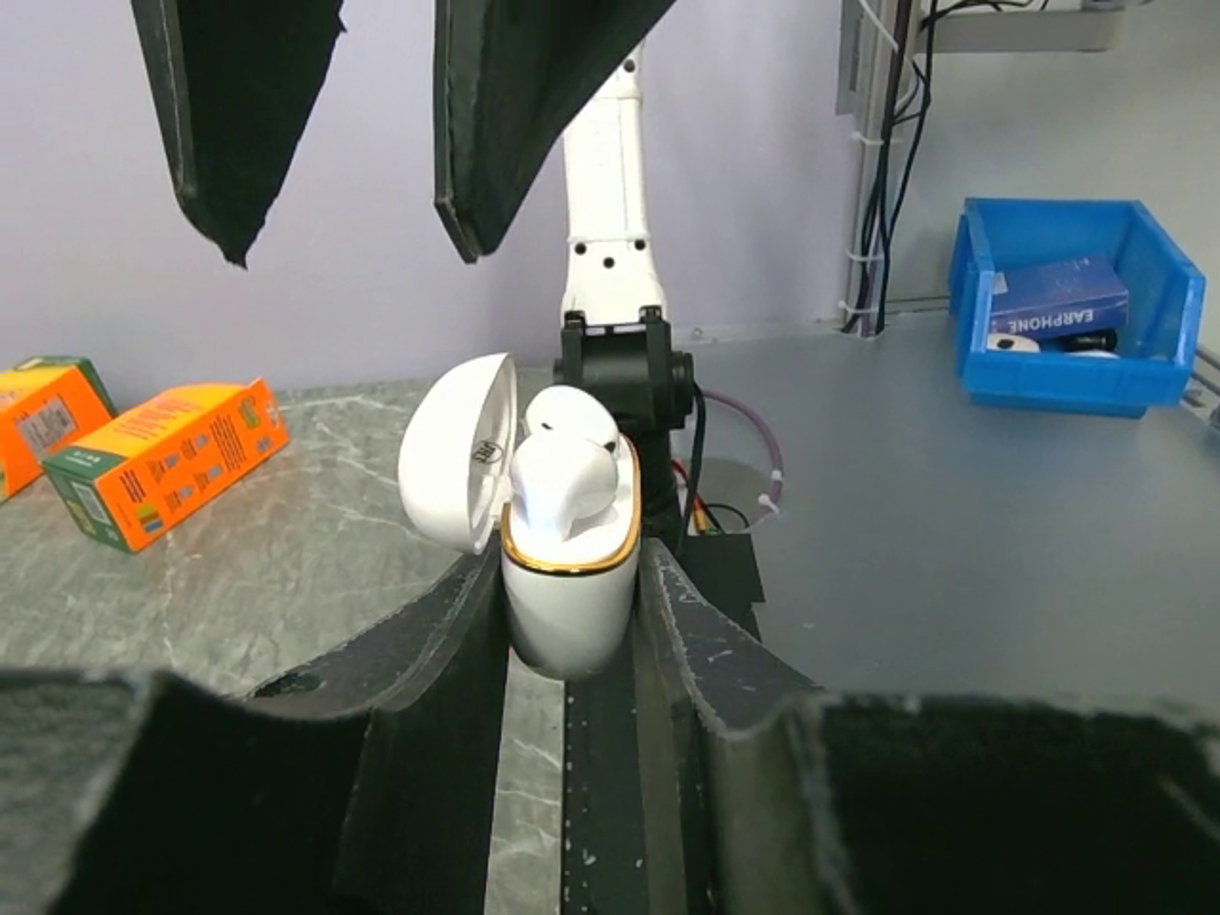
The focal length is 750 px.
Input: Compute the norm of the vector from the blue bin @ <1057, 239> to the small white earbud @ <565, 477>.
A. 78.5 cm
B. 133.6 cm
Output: A
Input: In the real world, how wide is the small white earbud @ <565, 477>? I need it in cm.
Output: 1.6 cm
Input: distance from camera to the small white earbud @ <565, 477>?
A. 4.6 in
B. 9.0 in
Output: A
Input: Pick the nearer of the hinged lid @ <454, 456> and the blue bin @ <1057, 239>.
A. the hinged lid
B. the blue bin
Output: A
